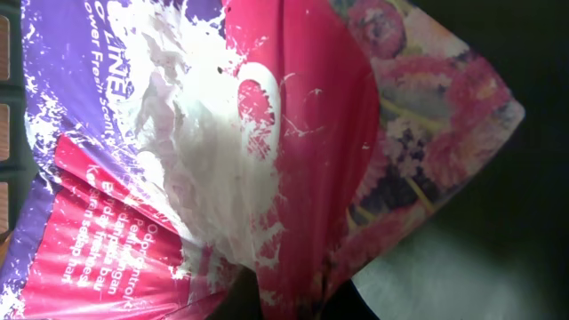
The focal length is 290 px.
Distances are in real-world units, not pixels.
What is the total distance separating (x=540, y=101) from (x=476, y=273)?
0.061 m

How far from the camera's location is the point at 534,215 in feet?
0.316

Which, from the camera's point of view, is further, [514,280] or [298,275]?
[514,280]

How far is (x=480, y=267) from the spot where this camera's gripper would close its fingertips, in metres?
0.070

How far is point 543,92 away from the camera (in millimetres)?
92

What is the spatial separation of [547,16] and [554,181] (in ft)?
0.171

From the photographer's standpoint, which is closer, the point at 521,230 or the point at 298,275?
the point at 298,275

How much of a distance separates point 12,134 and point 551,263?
0.221 meters

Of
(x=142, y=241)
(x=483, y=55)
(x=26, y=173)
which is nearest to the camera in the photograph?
(x=483, y=55)

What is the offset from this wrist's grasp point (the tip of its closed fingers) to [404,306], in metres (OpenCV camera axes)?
(0.046, 0.022, 0.015)

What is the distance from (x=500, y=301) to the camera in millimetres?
100

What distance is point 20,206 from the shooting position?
139 mm

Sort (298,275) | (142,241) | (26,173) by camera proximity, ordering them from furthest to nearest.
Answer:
(26,173), (142,241), (298,275)

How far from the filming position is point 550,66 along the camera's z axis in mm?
90

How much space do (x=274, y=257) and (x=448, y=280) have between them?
72mm

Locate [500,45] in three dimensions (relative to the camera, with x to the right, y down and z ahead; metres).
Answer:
(0.069, -0.037, 0.093)

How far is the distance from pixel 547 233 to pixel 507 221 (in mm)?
12

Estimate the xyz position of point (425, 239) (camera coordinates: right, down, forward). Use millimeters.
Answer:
(51, 29, 107)

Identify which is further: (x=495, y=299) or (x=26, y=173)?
(x=26, y=173)

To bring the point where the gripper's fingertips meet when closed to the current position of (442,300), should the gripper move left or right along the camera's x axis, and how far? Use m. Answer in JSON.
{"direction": "right", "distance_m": 0.058}

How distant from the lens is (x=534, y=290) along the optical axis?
0.098m

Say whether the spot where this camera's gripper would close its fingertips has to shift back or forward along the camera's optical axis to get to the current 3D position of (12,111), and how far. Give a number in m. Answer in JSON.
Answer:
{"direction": "forward", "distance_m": 0.032}

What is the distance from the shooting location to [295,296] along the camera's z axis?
7.0 centimetres

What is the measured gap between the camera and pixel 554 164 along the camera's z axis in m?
0.093

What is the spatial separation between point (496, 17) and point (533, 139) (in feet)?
0.136

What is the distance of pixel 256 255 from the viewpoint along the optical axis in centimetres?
7.6

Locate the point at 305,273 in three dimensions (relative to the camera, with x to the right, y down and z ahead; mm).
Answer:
(4, 28, 71)
